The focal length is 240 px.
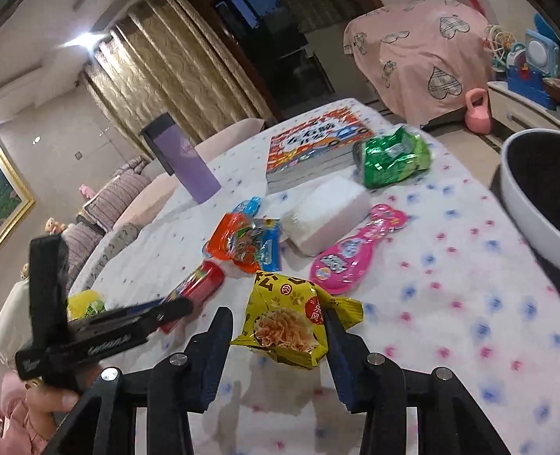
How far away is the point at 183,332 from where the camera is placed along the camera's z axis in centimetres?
21.8

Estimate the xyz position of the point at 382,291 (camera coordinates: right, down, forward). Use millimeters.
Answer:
(72, 44, 153)

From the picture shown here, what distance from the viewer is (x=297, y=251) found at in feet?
0.74

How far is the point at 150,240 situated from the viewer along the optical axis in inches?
18.58

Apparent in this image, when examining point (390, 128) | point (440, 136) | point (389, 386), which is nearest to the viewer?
point (389, 386)

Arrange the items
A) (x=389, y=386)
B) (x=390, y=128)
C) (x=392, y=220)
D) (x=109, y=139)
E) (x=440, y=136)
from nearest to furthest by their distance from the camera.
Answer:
(x=389, y=386) < (x=392, y=220) < (x=390, y=128) < (x=440, y=136) < (x=109, y=139)

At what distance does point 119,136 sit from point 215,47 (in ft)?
5.30

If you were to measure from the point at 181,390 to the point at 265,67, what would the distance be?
3.70 metres

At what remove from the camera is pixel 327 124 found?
1.228ft

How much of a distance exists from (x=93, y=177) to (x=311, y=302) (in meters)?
3.03

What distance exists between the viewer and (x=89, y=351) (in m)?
0.10

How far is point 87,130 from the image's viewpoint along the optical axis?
2.04 meters

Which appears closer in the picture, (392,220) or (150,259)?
(392,220)

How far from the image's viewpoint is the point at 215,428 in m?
0.12

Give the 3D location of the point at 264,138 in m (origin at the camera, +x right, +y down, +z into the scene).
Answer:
(-0.038, -0.230, 0.589)

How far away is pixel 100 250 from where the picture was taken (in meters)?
1.43

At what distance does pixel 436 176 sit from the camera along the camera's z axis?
204 mm

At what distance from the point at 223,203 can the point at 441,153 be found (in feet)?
1.10

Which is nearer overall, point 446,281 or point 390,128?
point 446,281

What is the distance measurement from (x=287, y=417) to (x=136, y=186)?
2526mm

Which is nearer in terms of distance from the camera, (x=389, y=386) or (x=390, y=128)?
(x=389, y=386)

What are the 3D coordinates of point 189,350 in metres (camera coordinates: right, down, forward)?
(-0.034, 0.046, 0.078)

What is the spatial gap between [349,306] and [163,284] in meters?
0.28
